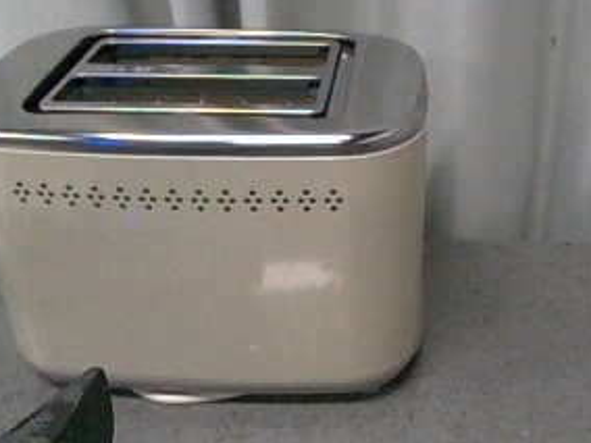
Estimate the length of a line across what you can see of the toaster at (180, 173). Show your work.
Real size ≈ 22.6 cm
Edges: (180, 30), (180, 400)
Size in pixels = 400 − 30 = 370 px
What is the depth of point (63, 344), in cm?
47.8
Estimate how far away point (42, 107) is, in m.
0.430
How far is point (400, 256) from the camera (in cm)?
45.3
